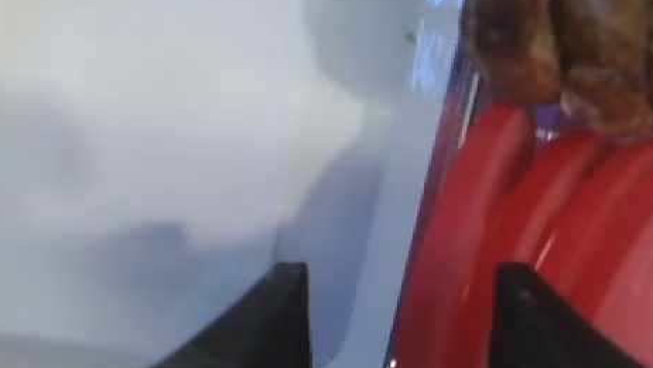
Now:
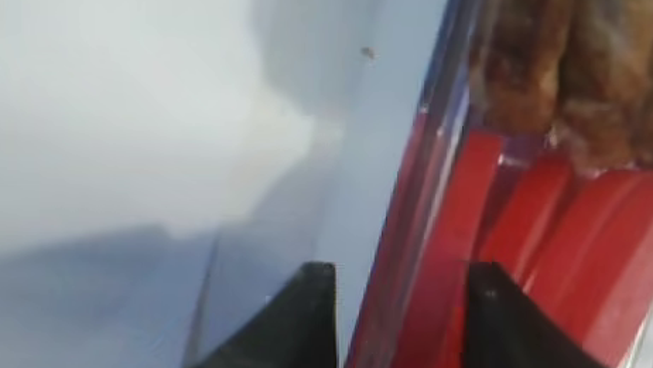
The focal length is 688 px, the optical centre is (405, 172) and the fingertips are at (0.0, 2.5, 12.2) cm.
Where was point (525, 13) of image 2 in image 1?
out of view
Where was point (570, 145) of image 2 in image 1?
[584, 112]
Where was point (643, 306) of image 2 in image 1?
out of view
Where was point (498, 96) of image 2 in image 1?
[493, 66]
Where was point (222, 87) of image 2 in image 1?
[282, 77]
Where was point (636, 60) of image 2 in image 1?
[623, 23]
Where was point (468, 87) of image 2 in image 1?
[469, 59]
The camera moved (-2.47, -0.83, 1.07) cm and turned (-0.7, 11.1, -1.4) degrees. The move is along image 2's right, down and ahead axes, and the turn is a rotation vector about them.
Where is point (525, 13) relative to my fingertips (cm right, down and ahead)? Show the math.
In image 1: out of view, so can't triangulate
Estimated depth ≈ 10.8 cm
Right of the camera = (x - centre x) · depth / focal length = (525 - 405) · 10.8 / 688 = 1.9 cm
Down from the camera = (y - centre y) · depth / focal length = (13 - 172) · 10.8 / 688 = -2.5 cm
Offset = (right, down, depth) - fingertips = (1.9, -2.5, 10.8) - (0.0, 2.5, 12.2) = (1.9, -5.0, -1.4) cm
If I closed now, would that point be between the fingertips? no
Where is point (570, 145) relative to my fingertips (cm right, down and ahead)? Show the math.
In image 1: (584, 112)
Lens distortion: small
Without the rotation = (584, 112) rotated by (0.7, -11.1, 1.4) degrees = (448, 108)
Disparity in x = 448 - 570 = -122 px
Pixels from centre = 448 - 405 = 43 px
Depth = (focal length · move right - pixels from centre · move ahead) / disparity = (688 · (-2.47) - 43 · 1.07) / (-122) = (-1699.36 - 46.01) / (-122) = -1745.37 / (-122) = 14.3 cm
Right of the camera = (x - centre x) · depth / focal length = (570 - 405) · 14.3 / 688 = 3.4 cm
Down from the camera = (y - centre y) · depth / focal length = (145 - 172) · 14.3 / 688 = -0.6 cm
Offset = (right, down, depth) - fingertips = (3.4, -0.6, 14.3) - (0.0, 2.5, 12.2) = (3.4, -3.1, 2.1) cm
If I closed now, would that point be between the fingertips? no
